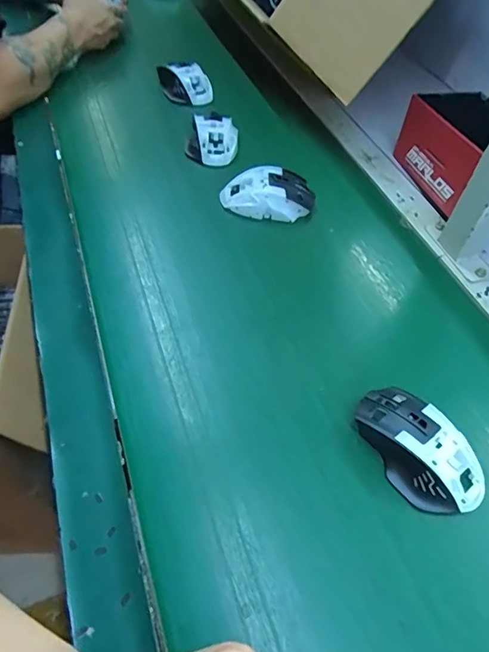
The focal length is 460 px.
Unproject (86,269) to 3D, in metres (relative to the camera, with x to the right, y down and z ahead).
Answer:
(-0.174, -0.063, 0.500)

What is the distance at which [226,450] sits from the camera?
14.94 inches

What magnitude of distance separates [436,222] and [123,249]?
39.3 cm

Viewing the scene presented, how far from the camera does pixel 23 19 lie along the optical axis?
2.713 feet

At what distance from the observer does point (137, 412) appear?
0.398 metres

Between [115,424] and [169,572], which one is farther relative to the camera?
[115,424]

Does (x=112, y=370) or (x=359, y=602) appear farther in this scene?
(x=112, y=370)

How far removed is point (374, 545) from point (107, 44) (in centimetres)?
84.9

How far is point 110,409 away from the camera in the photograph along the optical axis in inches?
15.57

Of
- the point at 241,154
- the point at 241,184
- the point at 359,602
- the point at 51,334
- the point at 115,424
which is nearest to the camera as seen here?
the point at 359,602

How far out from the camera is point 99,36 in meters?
0.755

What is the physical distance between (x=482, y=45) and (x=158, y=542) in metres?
0.883

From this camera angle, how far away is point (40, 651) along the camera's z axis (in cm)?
18.3

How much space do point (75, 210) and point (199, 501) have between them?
383mm

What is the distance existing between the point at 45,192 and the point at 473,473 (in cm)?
54.8

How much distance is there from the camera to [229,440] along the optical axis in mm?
385

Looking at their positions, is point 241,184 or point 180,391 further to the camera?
point 241,184

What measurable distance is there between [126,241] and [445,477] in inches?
15.61

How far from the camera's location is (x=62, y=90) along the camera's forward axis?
2.294 feet

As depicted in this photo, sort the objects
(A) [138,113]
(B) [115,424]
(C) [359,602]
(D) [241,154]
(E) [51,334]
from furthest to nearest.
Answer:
(A) [138,113] → (D) [241,154] → (E) [51,334] → (B) [115,424] → (C) [359,602]

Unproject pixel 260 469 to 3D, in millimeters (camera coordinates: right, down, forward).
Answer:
(13, 117, 371)

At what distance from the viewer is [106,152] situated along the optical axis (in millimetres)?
615

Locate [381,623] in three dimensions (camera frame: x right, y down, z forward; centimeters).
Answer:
(9.4, 20.3, 31.1)
